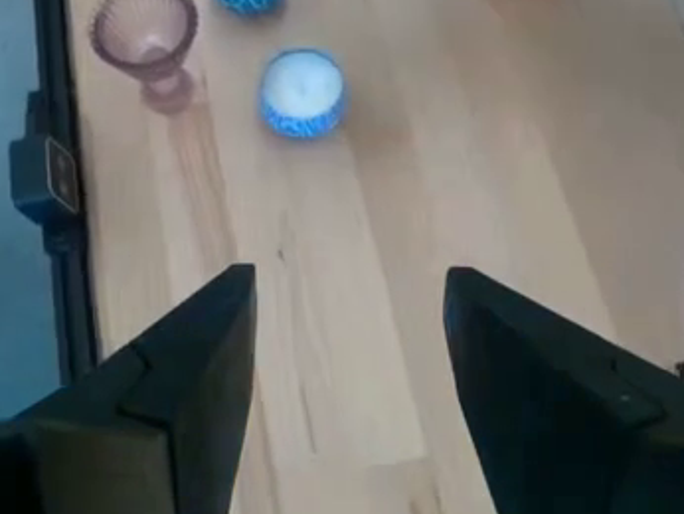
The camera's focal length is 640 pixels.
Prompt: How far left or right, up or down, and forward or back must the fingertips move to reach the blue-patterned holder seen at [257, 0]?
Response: 41 mm left, 16 mm up and 407 mm forward in the hand's frame.

